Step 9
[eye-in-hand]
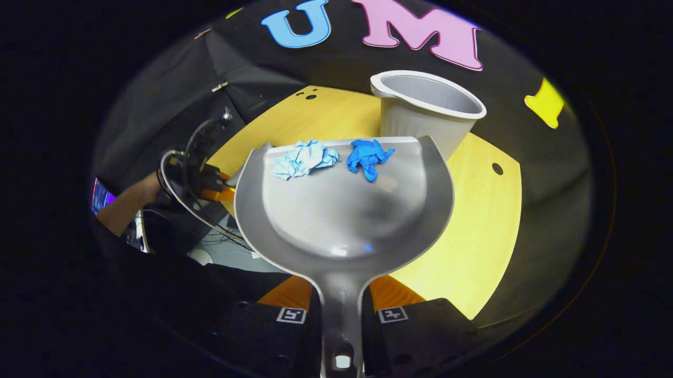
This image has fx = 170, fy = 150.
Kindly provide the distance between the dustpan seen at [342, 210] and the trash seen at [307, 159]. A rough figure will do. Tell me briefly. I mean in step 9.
I get 0.08 metres.
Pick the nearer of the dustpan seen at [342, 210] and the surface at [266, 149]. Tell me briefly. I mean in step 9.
It looks like the dustpan seen at [342, 210] is nearer.
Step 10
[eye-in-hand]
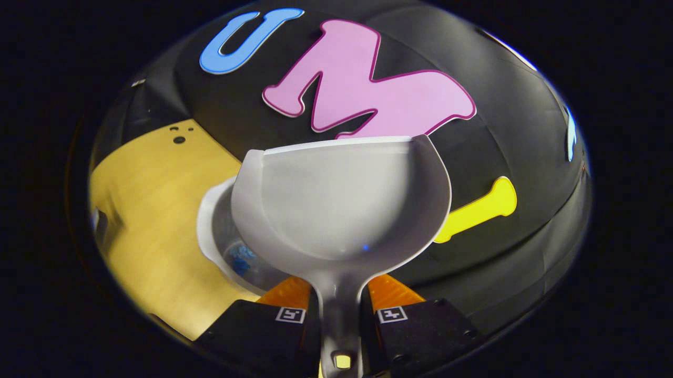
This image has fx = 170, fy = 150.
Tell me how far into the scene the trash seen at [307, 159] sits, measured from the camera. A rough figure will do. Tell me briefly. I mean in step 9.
Its depth is about 0.18 metres.
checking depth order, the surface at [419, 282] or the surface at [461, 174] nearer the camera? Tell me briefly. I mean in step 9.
Should be the surface at [419, 282].
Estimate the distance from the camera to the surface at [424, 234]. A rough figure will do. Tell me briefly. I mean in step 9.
About 0.13 metres.
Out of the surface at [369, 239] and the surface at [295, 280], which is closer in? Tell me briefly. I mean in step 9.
It's the surface at [295, 280].
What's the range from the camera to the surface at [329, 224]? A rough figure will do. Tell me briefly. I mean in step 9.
Estimated at 0.17 metres.
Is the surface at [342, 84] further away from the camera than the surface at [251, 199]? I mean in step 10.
yes
